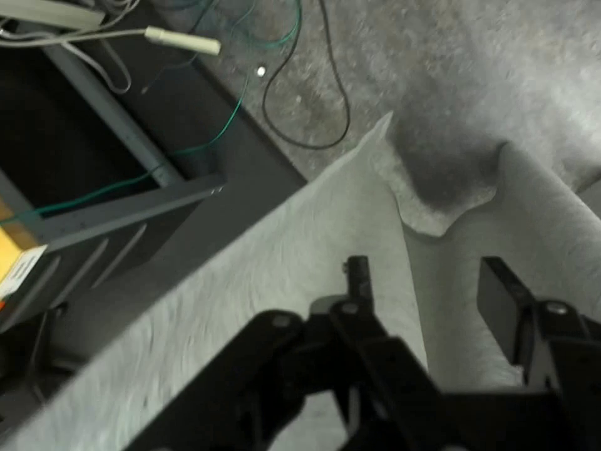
Prompt: Estimate the camera's range to the spot at pixel [203, 93]. (in feet)
Response: About 5.2 ft.

Prompt: Based on this photo, what's the distance between the spot at pixel [351, 126] and the spot at pixel [96, 81] (feet)?
Response: About 2.9 ft.

Prompt: What's the distance to the spot at pixel [148, 223] from the camera position (feet)?
Response: About 4.5 ft.

Prompt: What's the as-the-crow-flies distance from the spot at pixel [395, 28] to the spot at pixel [559, 57] (feet)?
Response: About 1.5 ft.

Prompt: Has the spot at pixel [395, 28] got more than 10 ft of space between it and the camera? (yes/no)
Response: No.

